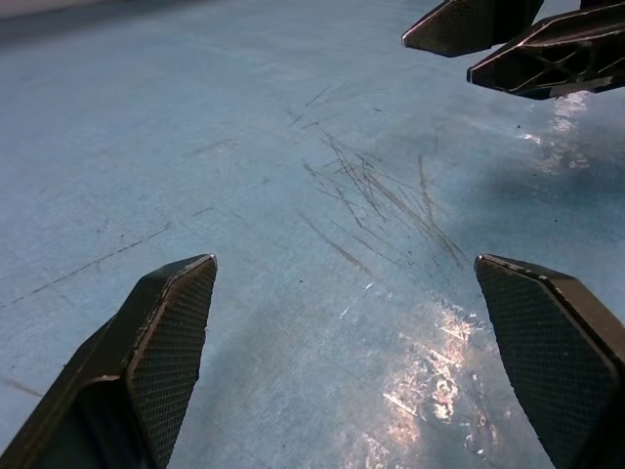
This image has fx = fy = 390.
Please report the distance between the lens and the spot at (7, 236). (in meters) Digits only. 0.166
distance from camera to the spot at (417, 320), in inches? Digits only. 5.4
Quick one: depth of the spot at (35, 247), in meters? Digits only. 0.162
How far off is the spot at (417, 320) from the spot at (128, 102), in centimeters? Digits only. 24.7
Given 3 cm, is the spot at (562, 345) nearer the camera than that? no
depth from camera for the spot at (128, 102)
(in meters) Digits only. 0.268
